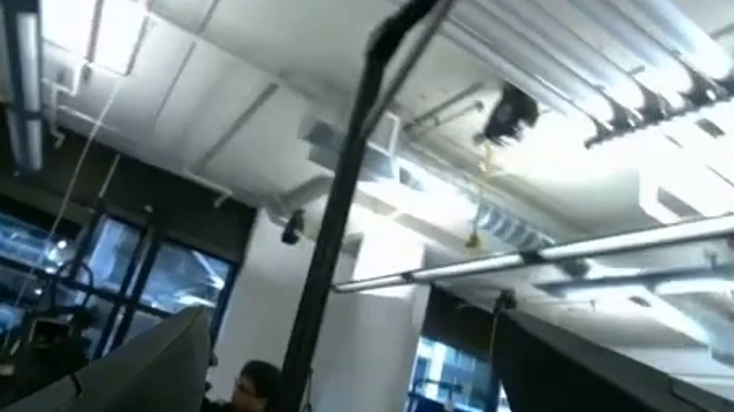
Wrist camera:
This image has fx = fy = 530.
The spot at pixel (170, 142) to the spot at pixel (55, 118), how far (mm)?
842 mm

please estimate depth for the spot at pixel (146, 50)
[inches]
100.2 in

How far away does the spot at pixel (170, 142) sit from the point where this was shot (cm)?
329.2 cm

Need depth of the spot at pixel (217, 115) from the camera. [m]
2.920 m

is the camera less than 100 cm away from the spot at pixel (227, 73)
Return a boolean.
false

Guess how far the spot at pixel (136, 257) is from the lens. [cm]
351.8 cm

